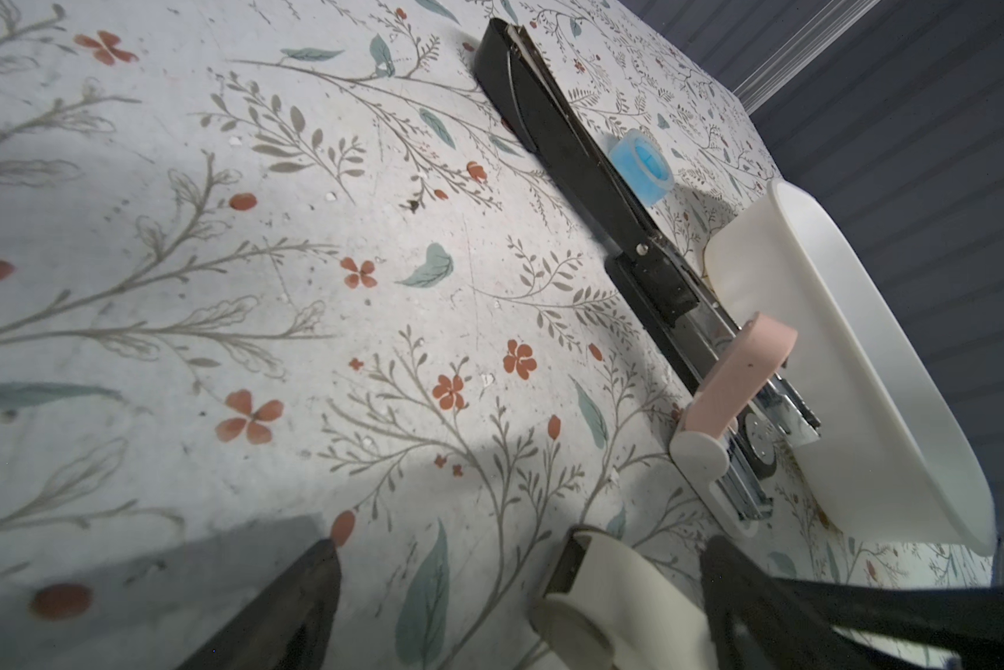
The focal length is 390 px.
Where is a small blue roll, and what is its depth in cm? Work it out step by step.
Pixel: (642, 166)
Opposite edges: (622, 138), (664, 195)
Size in the image = √((664 − 622)² + (195 − 138)²) = 71 px
True size ≈ 4.8 cm
Depth = focal length × true size / size in the image = 390 × 4.8 / 71 = 26.4 cm
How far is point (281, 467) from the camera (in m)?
0.102
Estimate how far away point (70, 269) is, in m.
0.093
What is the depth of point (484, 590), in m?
0.119
